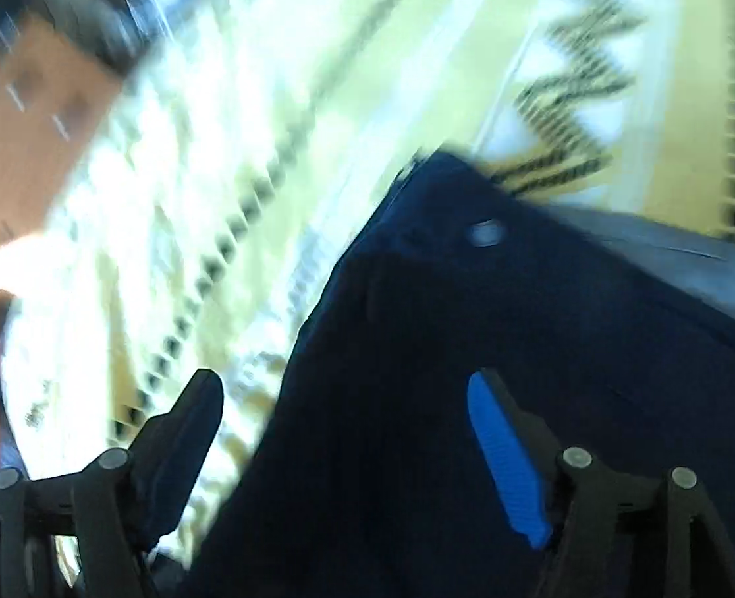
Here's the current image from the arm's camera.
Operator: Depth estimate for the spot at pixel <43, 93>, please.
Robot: 30.3 in
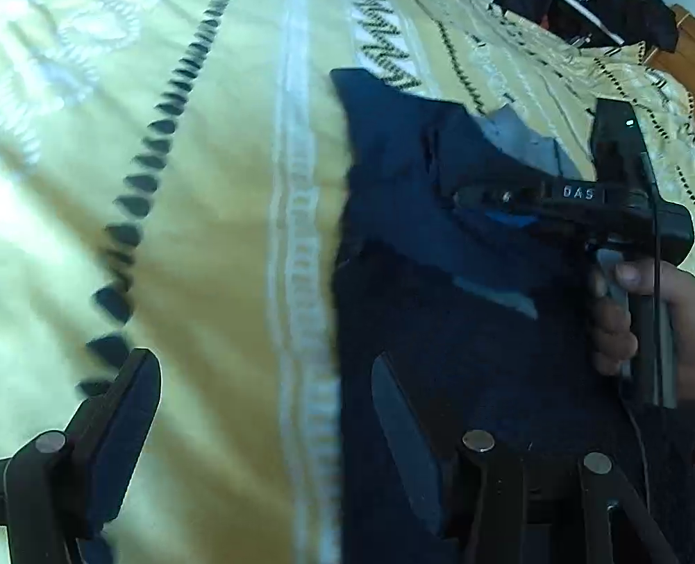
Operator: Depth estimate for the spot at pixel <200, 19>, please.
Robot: 13.2 in
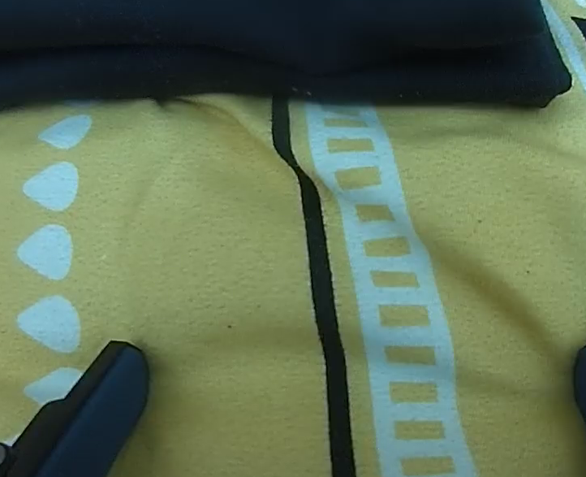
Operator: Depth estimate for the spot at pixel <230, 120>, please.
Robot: 5.0 in
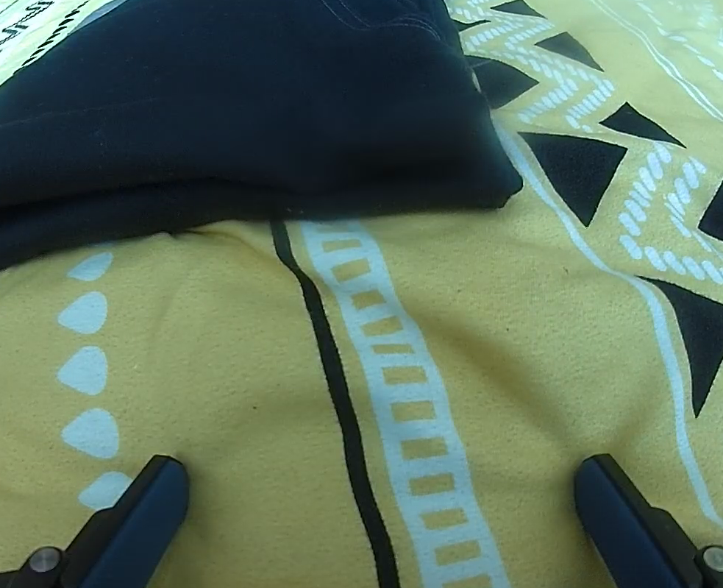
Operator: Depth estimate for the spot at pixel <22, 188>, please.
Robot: 5.1 in
